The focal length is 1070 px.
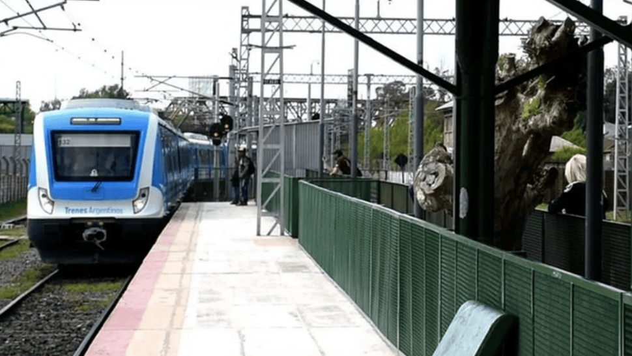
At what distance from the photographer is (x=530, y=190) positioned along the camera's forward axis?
11148 mm

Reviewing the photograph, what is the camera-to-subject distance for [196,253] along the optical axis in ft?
61.7

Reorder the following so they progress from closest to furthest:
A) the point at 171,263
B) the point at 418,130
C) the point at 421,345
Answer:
the point at 421,345 < the point at 418,130 < the point at 171,263

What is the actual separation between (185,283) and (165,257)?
3.36 metres

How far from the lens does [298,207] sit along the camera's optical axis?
2162 centimetres

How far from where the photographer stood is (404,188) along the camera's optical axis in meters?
17.8

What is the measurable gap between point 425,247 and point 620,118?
36.8 metres

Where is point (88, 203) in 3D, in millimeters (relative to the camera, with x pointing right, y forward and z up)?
(-3941, 18594, -434)

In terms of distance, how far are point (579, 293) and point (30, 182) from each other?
1524cm

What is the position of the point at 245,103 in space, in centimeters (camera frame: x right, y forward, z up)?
(-368, 5644, 388)

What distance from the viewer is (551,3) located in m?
5.77

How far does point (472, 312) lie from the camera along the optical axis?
6449 mm

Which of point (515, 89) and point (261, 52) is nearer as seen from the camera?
point (515, 89)

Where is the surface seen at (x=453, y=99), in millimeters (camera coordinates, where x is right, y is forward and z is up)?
(942, 7379, 539)

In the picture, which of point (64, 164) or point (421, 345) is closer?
point (421, 345)

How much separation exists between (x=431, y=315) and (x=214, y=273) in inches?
326

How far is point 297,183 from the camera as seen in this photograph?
21.7 m

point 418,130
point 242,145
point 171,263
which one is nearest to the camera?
point 418,130

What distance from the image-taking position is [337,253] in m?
14.0

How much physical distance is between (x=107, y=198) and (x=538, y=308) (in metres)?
14.2

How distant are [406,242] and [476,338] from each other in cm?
299

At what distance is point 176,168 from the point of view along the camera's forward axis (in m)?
27.8

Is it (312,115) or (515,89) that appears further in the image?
(312,115)
